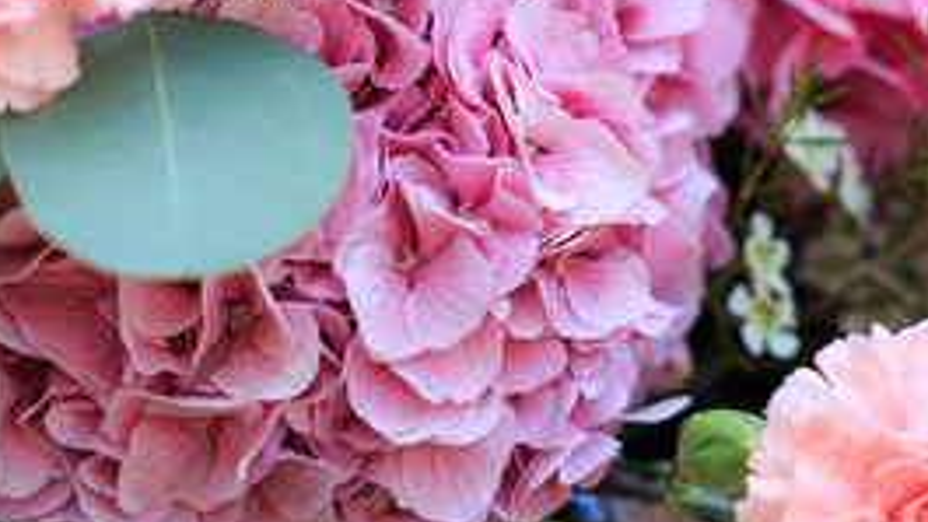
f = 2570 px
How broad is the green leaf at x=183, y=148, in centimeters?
4.8 centimeters
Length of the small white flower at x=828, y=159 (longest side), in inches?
0.9 inches
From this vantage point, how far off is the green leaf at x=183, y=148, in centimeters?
36.4 centimeters
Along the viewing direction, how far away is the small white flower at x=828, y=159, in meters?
0.477 meters
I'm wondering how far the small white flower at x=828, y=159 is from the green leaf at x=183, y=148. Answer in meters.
0.155 meters
